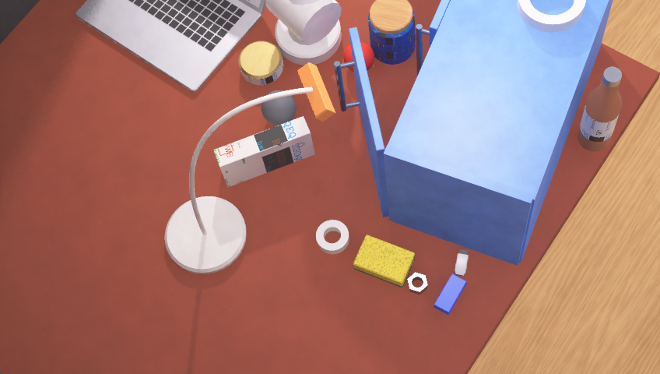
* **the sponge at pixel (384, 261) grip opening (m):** 0.07
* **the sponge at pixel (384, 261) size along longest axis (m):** 0.10
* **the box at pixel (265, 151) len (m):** 0.17
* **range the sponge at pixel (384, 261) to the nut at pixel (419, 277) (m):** 0.07
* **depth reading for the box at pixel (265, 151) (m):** 1.97
